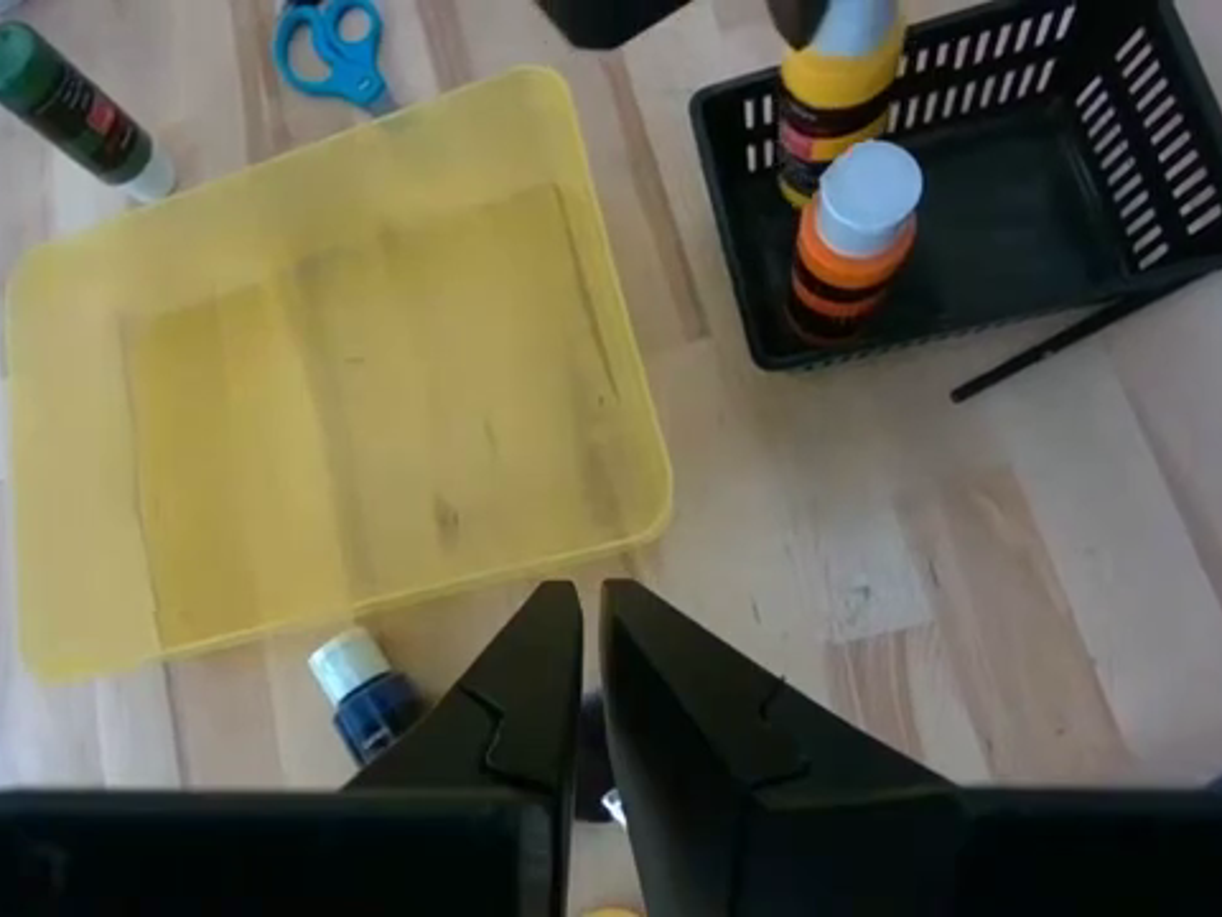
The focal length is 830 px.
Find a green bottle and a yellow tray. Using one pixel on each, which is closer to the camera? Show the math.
Green bottle: pixel (24, 72), depth ~ 33.5 cm
Yellow tray: pixel (334, 408), depth ~ 37.4 cm
Comparison: 33.5 < 37.4
Closer to the camera: green bottle
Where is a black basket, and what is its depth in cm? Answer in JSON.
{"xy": [1093, 202], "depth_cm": 30.7}
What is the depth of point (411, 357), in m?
0.37
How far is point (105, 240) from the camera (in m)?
0.35
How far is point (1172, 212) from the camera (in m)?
0.28
